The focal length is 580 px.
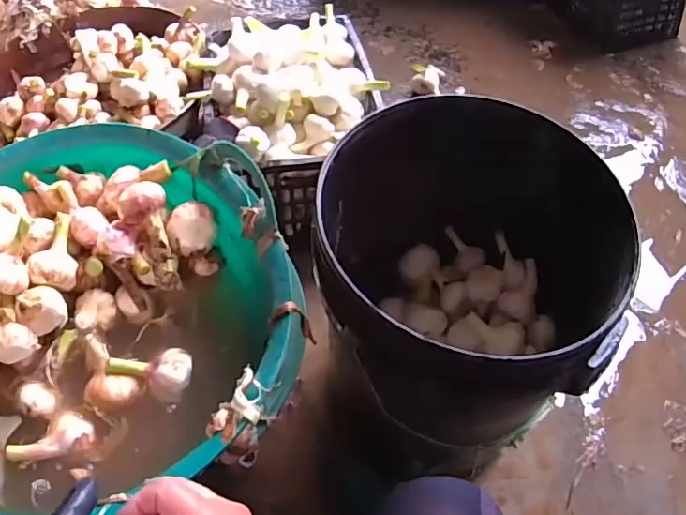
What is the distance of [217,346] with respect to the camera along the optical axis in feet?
2.006

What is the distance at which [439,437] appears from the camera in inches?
23.13

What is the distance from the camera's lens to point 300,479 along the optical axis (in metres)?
0.780

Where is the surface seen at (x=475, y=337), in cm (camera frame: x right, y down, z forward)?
(18.1, 10.2, 75.1)

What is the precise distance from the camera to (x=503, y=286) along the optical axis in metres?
0.770

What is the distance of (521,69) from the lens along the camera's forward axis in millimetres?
1426

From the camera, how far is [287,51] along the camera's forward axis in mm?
967

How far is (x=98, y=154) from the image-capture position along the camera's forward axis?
67.3cm

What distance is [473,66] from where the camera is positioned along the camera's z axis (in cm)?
140.0

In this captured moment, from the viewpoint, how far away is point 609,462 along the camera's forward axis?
2.673 ft
